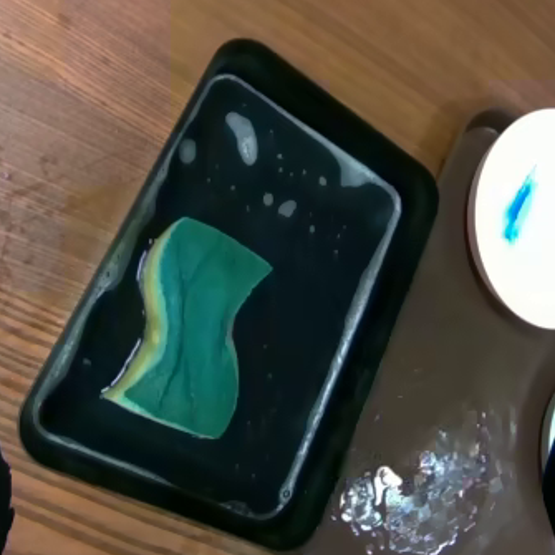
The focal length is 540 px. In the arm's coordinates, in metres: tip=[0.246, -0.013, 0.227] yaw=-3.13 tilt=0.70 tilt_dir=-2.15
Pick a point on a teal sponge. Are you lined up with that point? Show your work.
Teal sponge: at (189, 325)
Going straight down, the gripper lands at: (101, 369)
Offset right in the picture ≈ 0.050 m
Offset up in the picture ≈ 0.025 m
Picture right, in the arm's axes = (cos(yaw), sin(yaw)) = (cos(-3.13), sin(-3.13)) = (-1.000, -0.012)
Picture up, in the arm's axes = (-sin(yaw), cos(yaw)) = (0.012, -1.000)
Move = offset right · picture right + offset up · picture up = 0.050 · (-1.000, -0.012) + 0.025 · (0.012, -1.000) = (-0.050, -0.026) m
New position = tip + move = (0.246, -0.013) + (-0.050, -0.026) = (0.196, -0.039) m
Distance to move = √((-0.050)² + (-0.026)²) = 0.056 m
Lined up (within 0.02 m)? 0.056 ≥ 0.02, so no
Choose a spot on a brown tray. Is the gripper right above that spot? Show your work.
Brown tray: at (443, 469)
Going straight down, the gripper lands at: (101, 369)
Offset right in the picture ≈ 0.256 m
Offset up in the picture ≈ -0.083 m
Picture right, in the arm's axes = (cos(yaw), sin(yaw)) = (cos(-3.13), sin(-3.13)) = (-1.000, -0.012)
Picture up, in the arm's axes = (-sin(yaw), cos(yaw)) = (0.012, -1.000)
Move = offset right · picture right + offset up · picture up = 0.256 · (-1.000, -0.012) + (-0.083) · (0.012, -1.000) = (-0.257, 0.080) m
New position = tip + move = (0.246, -0.013) + (-0.257, 0.080) = (-0.011, 0.067) m
Distance to move = √((-0.257)² + 0.080²) = 0.269 m
Lined up (within 0.02 m)? 0.269 ≥ 0.02, so no
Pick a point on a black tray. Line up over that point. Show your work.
Black tray: at (398, 272)
Going straight down, the gripper lands at: (101, 369)
Offset right in the picture ≈ 0.207 m
Offset up in the picture ≈ 0.067 m
Picture right, in the arm's axes = (cos(yaw), sin(yaw)) = (cos(-3.13), sin(-3.13)) = (-1.000, -0.012)
Picture up, in the arm's axes = (-sin(yaw), cos(yaw)) = (0.012, -1.000)
Move = offset right · picture right + offset up · picture up = 0.207 · (-1.000, -0.012) + 0.067 · (0.012, -1.000) = (-0.206, -0.069) m
New position = tip + move = (0.246, -0.013) + (-0.206, -0.069) = (0.040, -0.082) m
Distance to move = √((-0.206)² + (-0.069)²) = 0.217 m
Lined up to begin with (within 0.02 m)? 0.217 ≥ 0.02, so no
